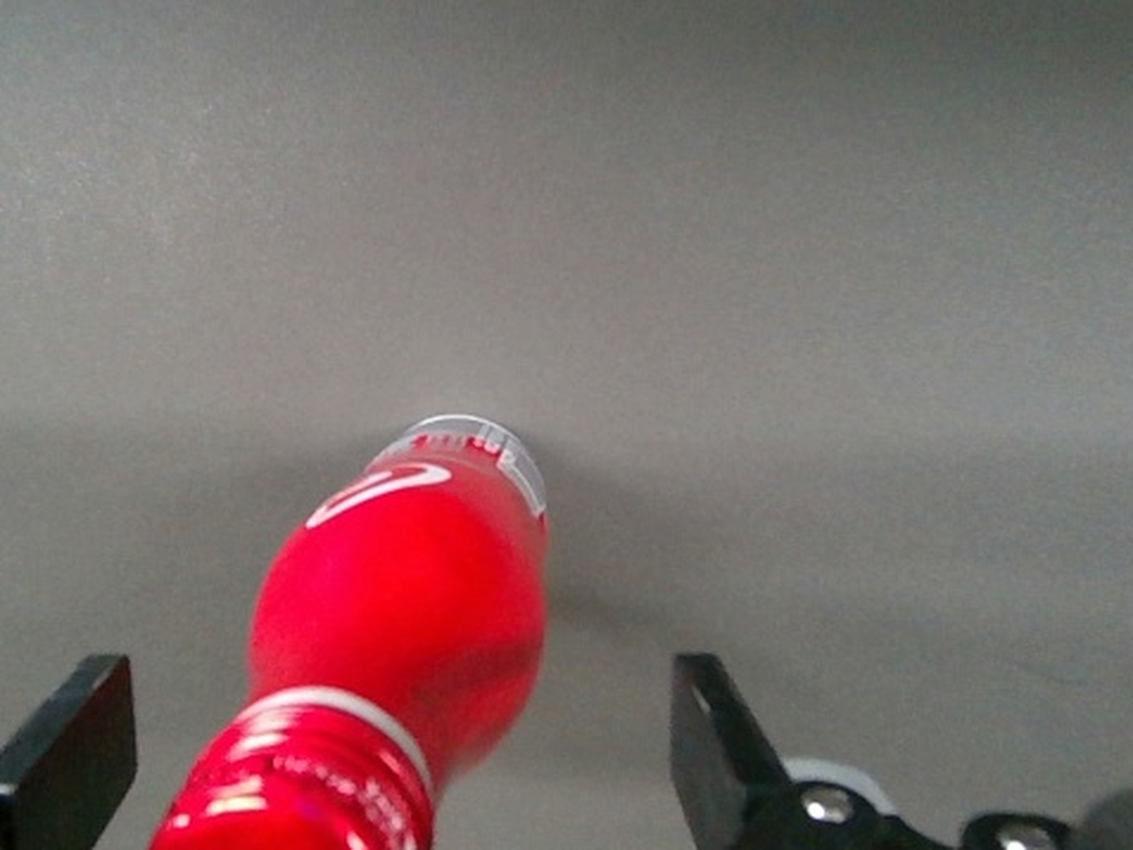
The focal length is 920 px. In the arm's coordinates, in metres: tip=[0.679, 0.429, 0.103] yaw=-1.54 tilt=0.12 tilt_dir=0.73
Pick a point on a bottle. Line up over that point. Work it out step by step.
Bottle: pixel (395, 699)
Spot straight below the gripper: (392, 671)
Gap right in the picture: about 0.006 m
Gap up in the picture: about 0.013 m (as if seen from straight overhead; perspective puts the point's pixel below the landing spot)
Picture right, in the arm's axes = (cos(yaw), sin(yaw)) = (cos(-1.54), sin(-1.54)) = (0.031, -1.000)
Picture up, in the arm's axes = (-sin(yaw), cos(yaw)) = (1.000, 0.031)
Move = gap right * picture right + gap up * picture up = 0.006 * (0.031, -1.000) + 0.013 * (1.000, 0.031) = (0.013, -0.006) m
Target = tip + move = (0.679, 0.429) + (0.013, -0.006) = (0.692, 0.423) m
Distance to move = sqrt(0.013^2 + (-0.006)^2) = 0.014 m
Lined up before the move (within 0.02 m)? 0.014 < 0.02, so yes
